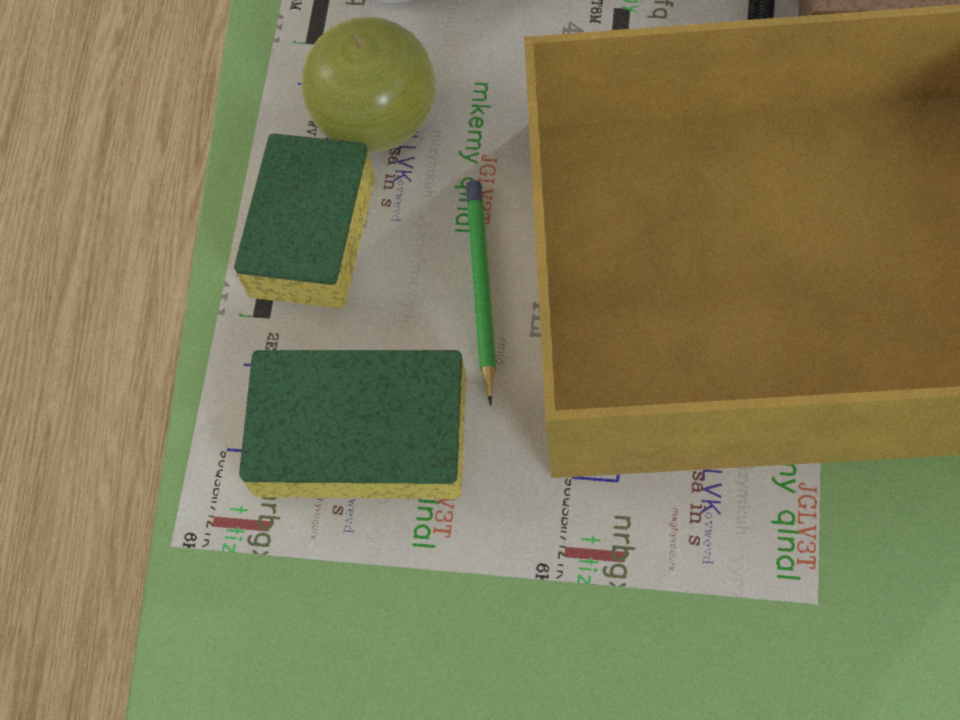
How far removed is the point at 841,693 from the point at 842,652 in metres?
0.02

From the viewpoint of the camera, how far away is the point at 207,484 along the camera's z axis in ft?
2.56

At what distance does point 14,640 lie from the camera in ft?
5.03

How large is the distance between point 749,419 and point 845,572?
0.11 metres

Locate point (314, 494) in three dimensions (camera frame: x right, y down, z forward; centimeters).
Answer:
(-8.9, 7.2, 76.4)

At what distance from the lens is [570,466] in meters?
0.75

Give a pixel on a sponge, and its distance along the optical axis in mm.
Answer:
(305, 220), 799 mm

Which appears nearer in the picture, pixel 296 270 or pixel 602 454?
pixel 602 454

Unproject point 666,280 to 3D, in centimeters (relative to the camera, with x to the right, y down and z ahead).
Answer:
(10.5, -4.5, 80.5)

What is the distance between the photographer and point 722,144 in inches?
32.99

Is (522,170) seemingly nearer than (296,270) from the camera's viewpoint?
No

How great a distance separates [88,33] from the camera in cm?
185.6

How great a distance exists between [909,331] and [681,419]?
0.17 m

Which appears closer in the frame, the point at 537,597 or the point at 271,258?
the point at 537,597

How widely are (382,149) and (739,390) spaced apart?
0.25 meters

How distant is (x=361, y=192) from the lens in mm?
818

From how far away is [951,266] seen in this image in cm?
79.5

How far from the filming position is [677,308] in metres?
0.80
